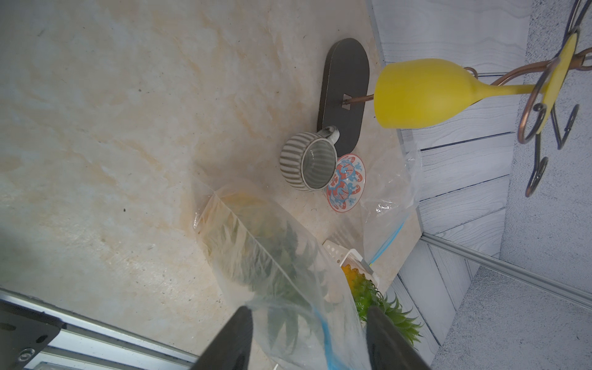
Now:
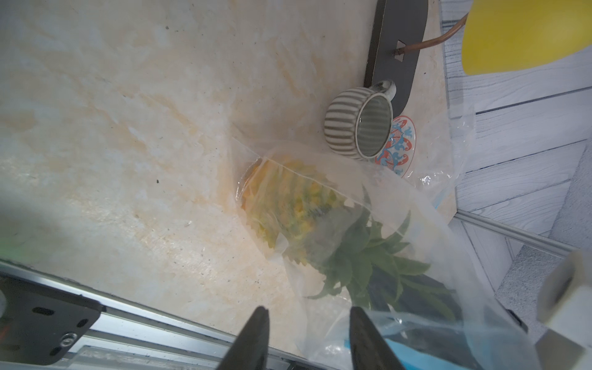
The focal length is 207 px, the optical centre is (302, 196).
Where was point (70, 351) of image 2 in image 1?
[27, 366]
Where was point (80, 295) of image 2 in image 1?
[43, 312]
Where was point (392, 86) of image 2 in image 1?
[336, 131]
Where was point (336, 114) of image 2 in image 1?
[287, 153]
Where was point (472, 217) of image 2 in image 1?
[435, 240]
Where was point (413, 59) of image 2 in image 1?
[359, 107]
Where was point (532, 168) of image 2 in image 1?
[475, 197]
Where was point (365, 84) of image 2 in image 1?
[318, 127]
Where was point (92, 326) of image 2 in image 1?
[51, 343]
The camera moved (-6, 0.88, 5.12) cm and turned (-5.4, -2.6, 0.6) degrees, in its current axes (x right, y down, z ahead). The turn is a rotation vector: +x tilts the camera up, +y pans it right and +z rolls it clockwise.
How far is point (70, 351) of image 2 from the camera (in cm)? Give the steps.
Match in image 1: (27, 366)
Lens distortion: small, but non-square pixels can throw off triangulation
Depth by eye ≈ 23.5 cm
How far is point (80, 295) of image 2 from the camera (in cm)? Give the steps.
Match in image 1: (43, 312)
Lens distortion: small, but non-square pixels can throw off triangulation
Depth by eye ≈ 22.7 cm
